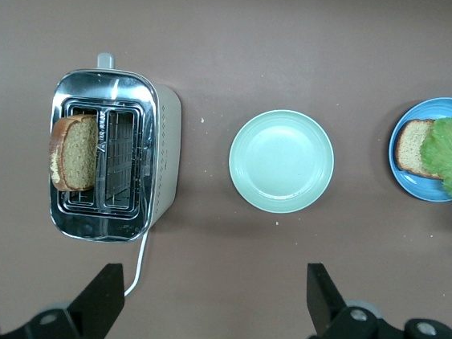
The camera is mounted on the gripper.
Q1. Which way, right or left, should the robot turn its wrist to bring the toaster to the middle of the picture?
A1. left

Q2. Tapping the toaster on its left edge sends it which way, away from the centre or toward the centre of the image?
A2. toward the centre

